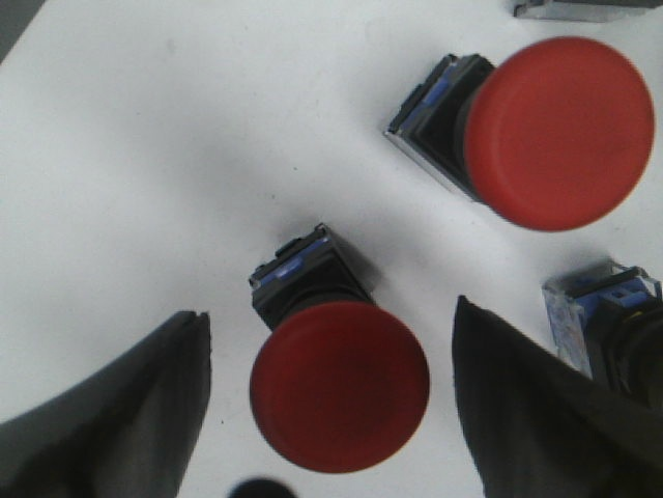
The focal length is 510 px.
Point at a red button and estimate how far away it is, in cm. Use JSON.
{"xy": [339, 378], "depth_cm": 10.6}
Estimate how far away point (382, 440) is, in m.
0.110
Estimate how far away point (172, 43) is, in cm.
16.0
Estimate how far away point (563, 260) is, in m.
0.190
